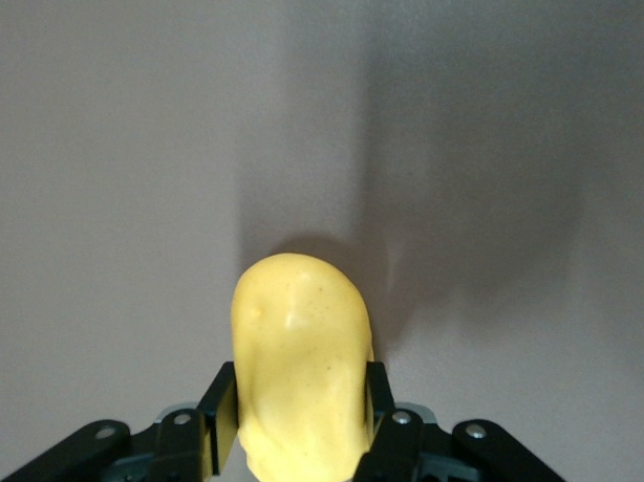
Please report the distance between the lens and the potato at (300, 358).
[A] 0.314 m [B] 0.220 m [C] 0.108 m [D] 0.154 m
[D] 0.154 m
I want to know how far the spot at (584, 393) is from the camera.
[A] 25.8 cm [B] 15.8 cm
[B] 15.8 cm
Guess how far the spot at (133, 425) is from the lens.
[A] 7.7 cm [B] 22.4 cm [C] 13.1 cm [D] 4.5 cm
[B] 22.4 cm
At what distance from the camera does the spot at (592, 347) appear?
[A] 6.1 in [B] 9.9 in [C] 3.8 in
[A] 6.1 in
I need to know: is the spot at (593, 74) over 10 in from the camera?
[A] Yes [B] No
[B] No
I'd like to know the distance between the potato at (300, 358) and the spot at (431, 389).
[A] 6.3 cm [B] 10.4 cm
[A] 6.3 cm
